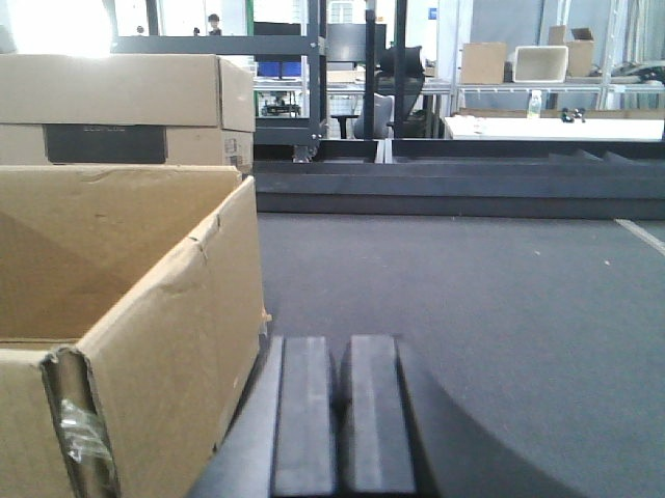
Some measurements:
camera distance difference the spot at pixel <29, 141> vs the spot at pixel <237, 337> (inches): 24
more remote of the spot at pixel <366, 480> and the spot at pixel <174, 412>: spot at pixel <174, 412>
the spot at pixel <203, 136> camera range (inches): 40
estimated depth of the spot at pixel <454, 378> (inches): 20
depth at the spot at pixel <570, 187> (inches): 37
